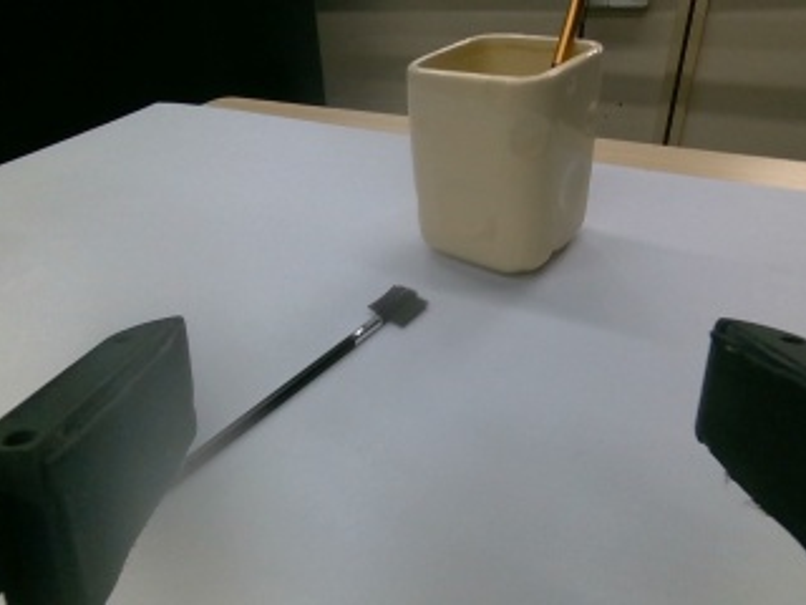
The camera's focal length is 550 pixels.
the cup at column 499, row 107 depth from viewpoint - 9.9 inches
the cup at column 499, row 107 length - 5.4 inches
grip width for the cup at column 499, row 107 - 3.7 inches
